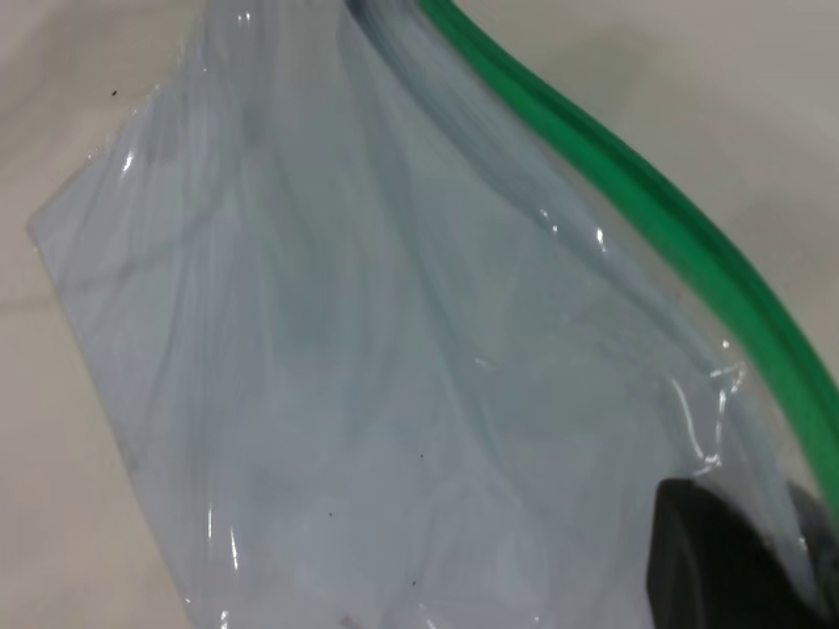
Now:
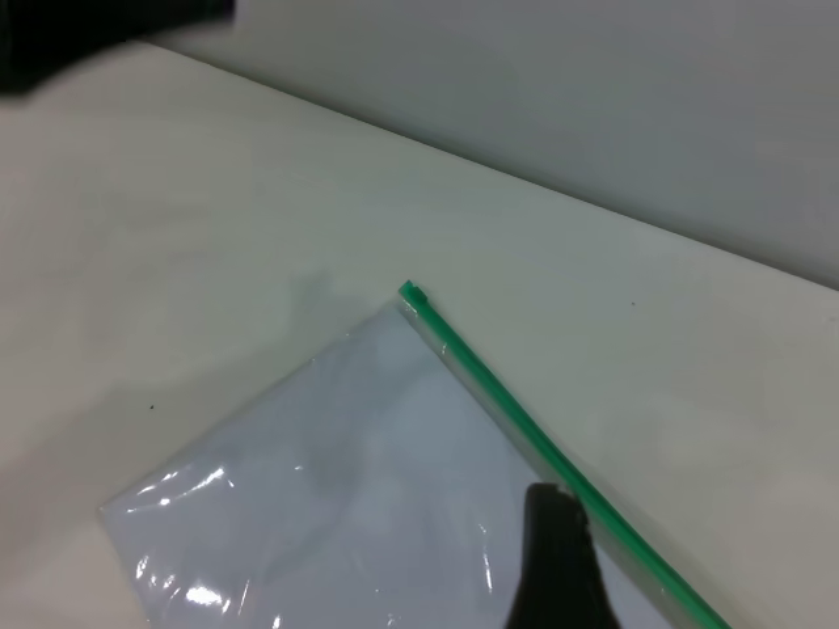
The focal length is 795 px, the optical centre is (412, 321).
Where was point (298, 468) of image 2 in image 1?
[273, 173]
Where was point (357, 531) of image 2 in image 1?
[346, 256]
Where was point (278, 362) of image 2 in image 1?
[260, 35]
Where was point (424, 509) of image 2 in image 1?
[442, 229]
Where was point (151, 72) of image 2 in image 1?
out of view
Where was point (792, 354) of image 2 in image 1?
out of view
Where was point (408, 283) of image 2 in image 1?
out of view
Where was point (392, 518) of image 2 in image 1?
[396, 240]
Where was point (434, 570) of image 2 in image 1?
[449, 311]
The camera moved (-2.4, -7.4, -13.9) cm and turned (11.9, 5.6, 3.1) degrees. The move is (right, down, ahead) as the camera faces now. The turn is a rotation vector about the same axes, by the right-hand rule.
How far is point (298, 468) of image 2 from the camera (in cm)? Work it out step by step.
Same point in image 1: (273, 173)
Lens distortion: small
Without the rotation = (273, 173) rotated by (-11.9, -5.6, -3.1) degrees = (190, 348)
Shift in y = 348 − 468 = -120 px
Pixels from centre = 348 − 321 = 27 px
Depth = (focal length × move down − pixels from centre × move ahead) / shift = (795 × (-7.4) − 27 × (-13.9)) / (-120) = (-5883 − (-375.3)) / (-120) = -5507.7 / (-120) = 45.9 cm
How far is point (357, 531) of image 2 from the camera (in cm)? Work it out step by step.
Same point in image 1: (346, 256)
Lens distortion: small
Without the rotation = (346, 256) rotated by (-11.9, -5.6, -3.1) degrees = (267, 428)
Shift in y = 428 − 531 = -103 px
Pixels from centre = 428 − 321 = 107 px
Depth = (focal length × move down − pixels from centre × move ahead) / shift = (795 × (-7.4) − 107 × (-13.9)) / (-103) = (-5883 − (-1487.3)) / (-103) = -4395.7 / (-103) = 42.7 cm
